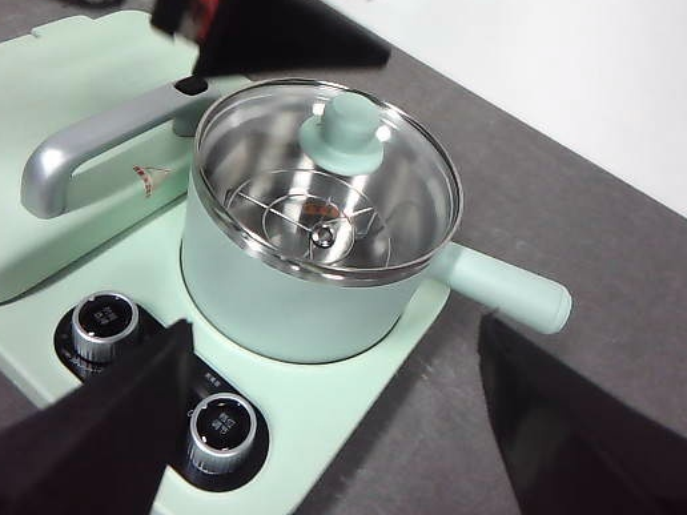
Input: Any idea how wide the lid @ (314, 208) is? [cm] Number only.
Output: 10.4
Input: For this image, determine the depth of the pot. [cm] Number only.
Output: 32.1
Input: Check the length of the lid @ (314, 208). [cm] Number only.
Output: 15.2
